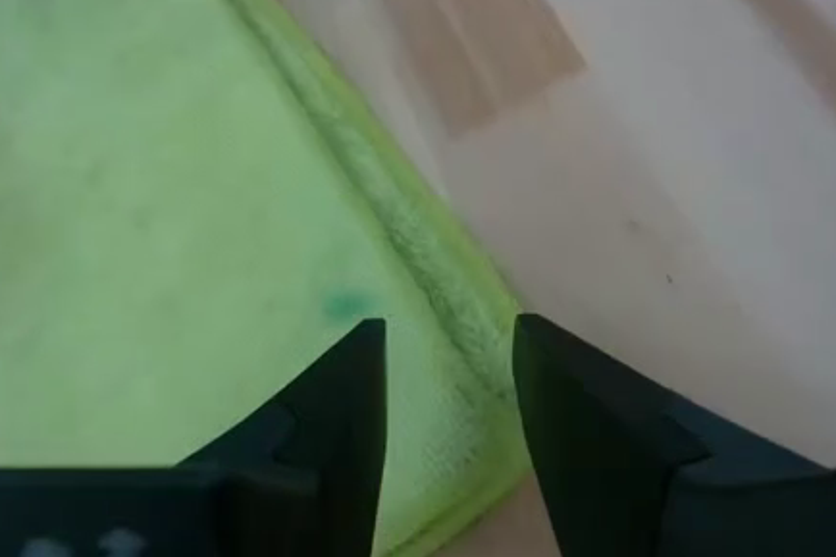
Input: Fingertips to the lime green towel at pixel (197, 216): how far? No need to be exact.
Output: 108 millimetres
